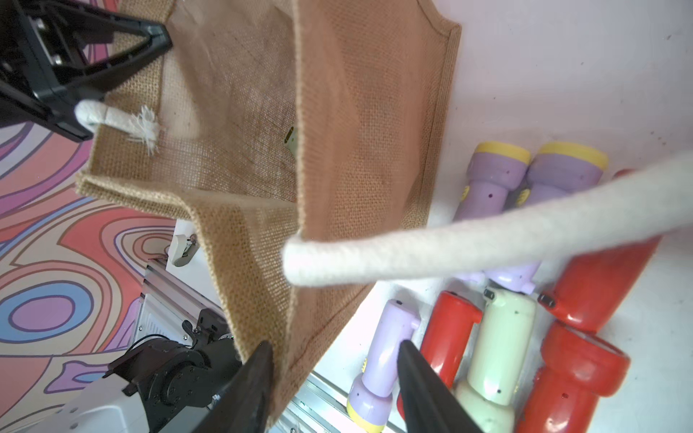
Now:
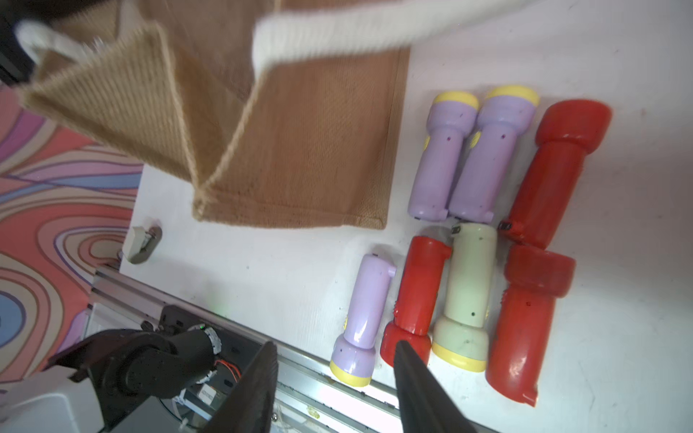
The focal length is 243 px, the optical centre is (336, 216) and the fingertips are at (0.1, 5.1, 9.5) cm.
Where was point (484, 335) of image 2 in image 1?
[510, 413]
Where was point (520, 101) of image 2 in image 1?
[582, 164]
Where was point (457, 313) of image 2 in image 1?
[481, 385]
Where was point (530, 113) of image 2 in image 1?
[594, 178]
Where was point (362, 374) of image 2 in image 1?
[376, 422]
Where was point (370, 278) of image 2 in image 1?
[391, 328]
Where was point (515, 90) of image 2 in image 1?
[576, 149]
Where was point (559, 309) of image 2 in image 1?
[603, 407]
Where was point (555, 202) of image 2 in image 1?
[613, 288]
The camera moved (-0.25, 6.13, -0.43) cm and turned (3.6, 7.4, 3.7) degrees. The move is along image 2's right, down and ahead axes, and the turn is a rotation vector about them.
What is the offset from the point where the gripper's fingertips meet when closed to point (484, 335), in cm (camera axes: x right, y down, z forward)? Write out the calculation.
In image 1: (510, 413)
Lens distortion: small
With the camera's turn undone = (510, 413) rotated by (-3.6, -7.4, -3.7) degrees = (486, 411)
Disparity in y = 411 - 335 = 76 px
Pixels from centre = 411 - 216 = 195 px
Depth = (focal length * move down - pixels from centre * move ahead) / disparity = (243 * 6.13 - 195 * (-0.43)) / 76 = (1489.59 - (-83.85)) / 76 = 1573.44 / 76 = 20.7 cm
Right of the camera: about 12.7 cm
Down from the camera: about 9.5 cm
From the fingertips = (right, down, depth) - fingertips = (12.7, 9.5, 20.7) - (0.1, 5.1, 9.5) = (12.6, 4.4, 11.2) cm
Would the fingertips close on that exact spot? no
